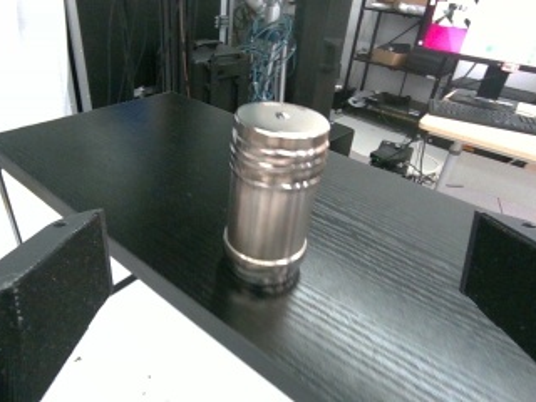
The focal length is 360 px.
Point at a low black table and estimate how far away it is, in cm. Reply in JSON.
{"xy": [148, 158], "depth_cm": 27.9}
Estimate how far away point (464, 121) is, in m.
1.18
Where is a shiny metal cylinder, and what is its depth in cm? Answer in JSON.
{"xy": [277, 196], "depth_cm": 15.0}
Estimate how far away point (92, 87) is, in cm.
183.5
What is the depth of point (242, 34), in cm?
240.2
